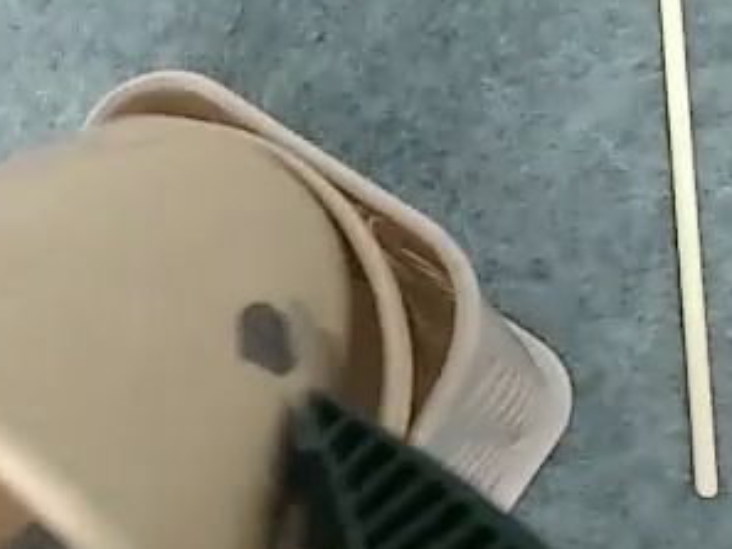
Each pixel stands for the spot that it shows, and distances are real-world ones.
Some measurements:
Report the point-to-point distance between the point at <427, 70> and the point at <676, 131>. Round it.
8 centimeters
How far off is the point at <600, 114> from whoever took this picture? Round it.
32 centimeters
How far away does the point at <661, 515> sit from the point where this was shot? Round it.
29 centimeters
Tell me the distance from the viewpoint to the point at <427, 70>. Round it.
34 centimeters
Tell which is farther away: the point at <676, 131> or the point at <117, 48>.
the point at <117, 48>
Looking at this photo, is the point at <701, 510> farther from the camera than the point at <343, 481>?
yes
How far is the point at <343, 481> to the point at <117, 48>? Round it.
28 centimeters
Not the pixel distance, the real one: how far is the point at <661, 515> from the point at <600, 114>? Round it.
11 centimeters
